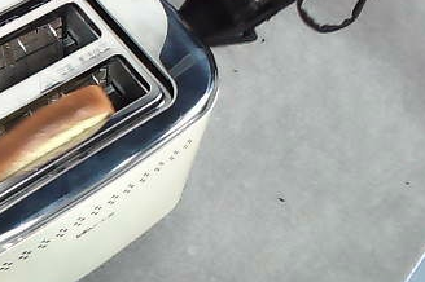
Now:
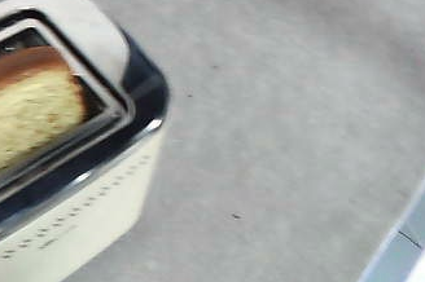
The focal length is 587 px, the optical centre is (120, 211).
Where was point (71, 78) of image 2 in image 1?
[112, 58]
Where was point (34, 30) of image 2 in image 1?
[74, 5]
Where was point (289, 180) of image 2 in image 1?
[339, 161]
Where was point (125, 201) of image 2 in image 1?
[165, 185]
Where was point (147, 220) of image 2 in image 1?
[187, 203]
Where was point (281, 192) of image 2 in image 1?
[331, 173]
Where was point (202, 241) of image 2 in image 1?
[246, 225]
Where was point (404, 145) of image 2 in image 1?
out of view
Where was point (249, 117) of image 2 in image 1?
[297, 93]
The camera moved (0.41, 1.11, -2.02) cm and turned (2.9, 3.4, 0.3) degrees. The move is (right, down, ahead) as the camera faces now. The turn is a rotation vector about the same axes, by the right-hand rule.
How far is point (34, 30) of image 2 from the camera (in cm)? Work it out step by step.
In image 1: (74, 5)
Lens distortion: small
Without the rotation = (74, 5) rotated by (-2.9, -3.4, -0.3) degrees = (39, 37)
Shift in y = 37 − 30 = 7 px, too small to triangulate
Depth ≈ 42.1 cm
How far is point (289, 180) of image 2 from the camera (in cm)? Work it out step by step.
In image 1: (339, 161)
Lens distortion: small
Without the rotation = (339, 161) rotated by (-2.9, -3.4, -0.3) degrees = (299, 190)
Shift in x = 299 − 289 = 10 px
Pixels from centre = 299 − 120 = 179 px
Depth = (focal length × move right − pixels from centre × move ahead) / shift = (587 × 0.41 − 179 × (-2.02)) / 10 = (240.67 − (-361.58)) / 10 = 602.25 / 10 = 60.2 cm
